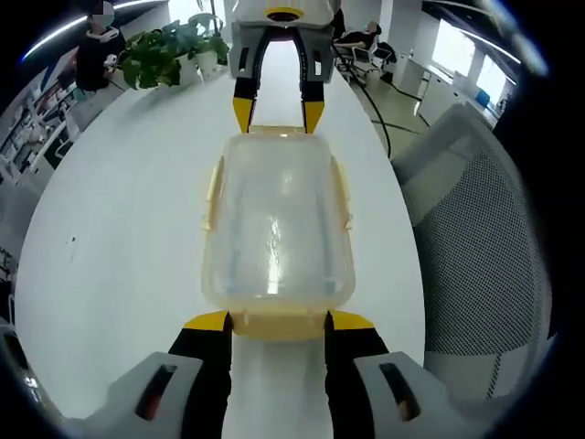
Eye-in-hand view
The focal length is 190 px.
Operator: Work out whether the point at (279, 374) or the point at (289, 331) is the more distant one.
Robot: point at (279, 374)
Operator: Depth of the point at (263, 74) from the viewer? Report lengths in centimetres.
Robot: 50.5
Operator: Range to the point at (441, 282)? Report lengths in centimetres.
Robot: 19.3
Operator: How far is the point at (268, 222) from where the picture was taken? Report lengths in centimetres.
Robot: 18.3
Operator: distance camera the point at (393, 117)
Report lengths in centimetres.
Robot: 189.3
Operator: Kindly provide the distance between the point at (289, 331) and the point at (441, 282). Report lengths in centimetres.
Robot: 23.0
